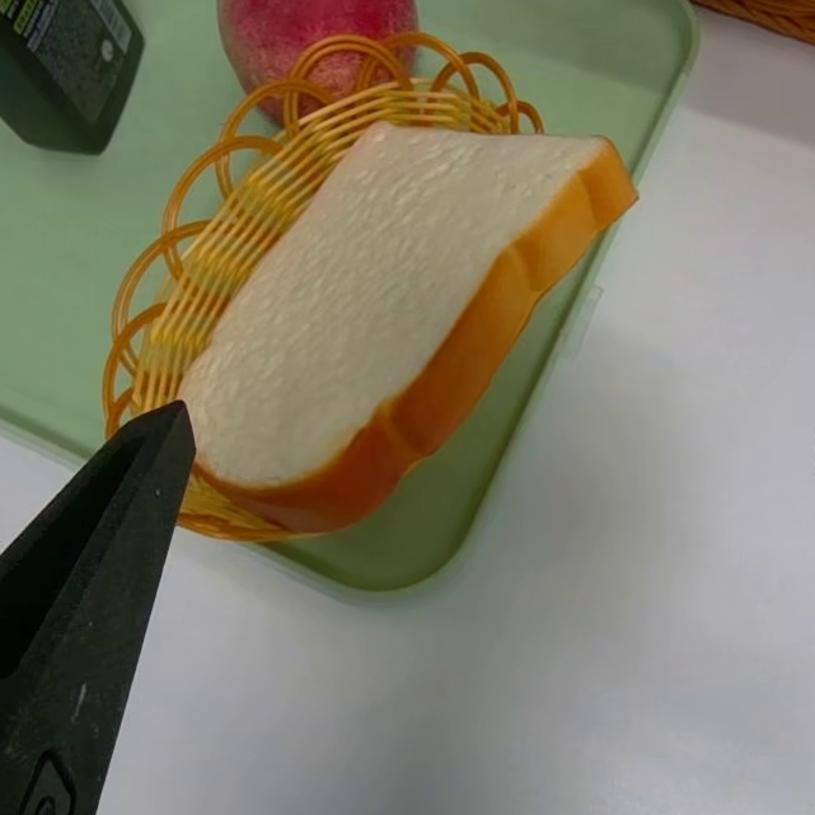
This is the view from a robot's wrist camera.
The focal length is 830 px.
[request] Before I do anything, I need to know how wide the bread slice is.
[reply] 130 mm
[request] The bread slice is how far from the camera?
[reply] 226 mm
